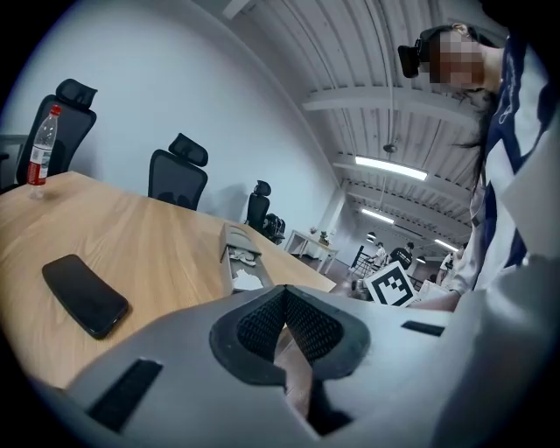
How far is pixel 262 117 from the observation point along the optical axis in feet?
4.963

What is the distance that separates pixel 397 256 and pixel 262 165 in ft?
9.709

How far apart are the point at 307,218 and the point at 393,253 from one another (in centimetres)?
215.6

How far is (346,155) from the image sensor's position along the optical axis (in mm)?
2924

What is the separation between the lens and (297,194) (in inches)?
108.25

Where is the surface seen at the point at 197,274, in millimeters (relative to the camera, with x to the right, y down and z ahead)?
(-196, 120, 264)

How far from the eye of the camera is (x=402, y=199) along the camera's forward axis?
10.614 feet

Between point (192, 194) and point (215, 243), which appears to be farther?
point (192, 194)

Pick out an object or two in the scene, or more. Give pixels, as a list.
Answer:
- box (238, 239)

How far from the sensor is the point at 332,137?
2.596 meters

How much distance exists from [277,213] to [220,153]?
1455 millimetres

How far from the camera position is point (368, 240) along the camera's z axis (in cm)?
463.5

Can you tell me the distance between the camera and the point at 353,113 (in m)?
1.685

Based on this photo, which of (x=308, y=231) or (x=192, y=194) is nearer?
(x=192, y=194)

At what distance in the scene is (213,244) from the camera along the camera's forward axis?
45.4 cm

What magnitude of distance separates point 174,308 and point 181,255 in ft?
0.564

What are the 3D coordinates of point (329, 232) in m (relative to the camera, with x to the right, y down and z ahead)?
(1.568, 0.315, 4.222)

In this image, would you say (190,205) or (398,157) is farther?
(398,157)
